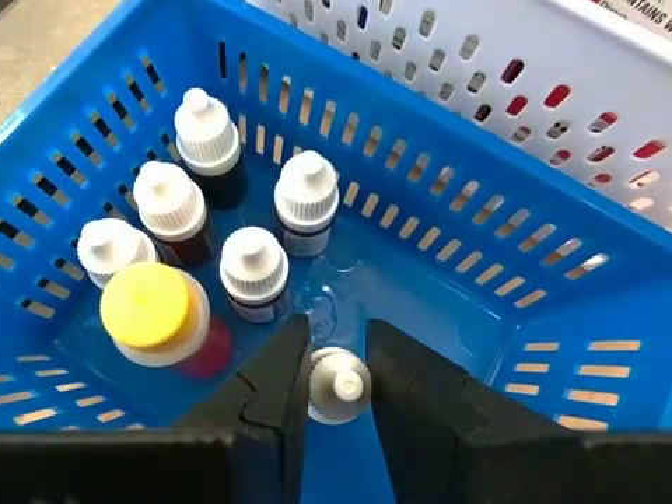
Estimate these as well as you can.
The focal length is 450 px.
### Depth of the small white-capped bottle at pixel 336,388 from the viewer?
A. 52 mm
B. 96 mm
B

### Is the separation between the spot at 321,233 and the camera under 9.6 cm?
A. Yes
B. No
B

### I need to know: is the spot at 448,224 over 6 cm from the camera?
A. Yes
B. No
A

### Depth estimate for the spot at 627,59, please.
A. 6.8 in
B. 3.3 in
B

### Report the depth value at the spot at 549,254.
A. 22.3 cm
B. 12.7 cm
B

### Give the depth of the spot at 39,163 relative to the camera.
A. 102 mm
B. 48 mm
A

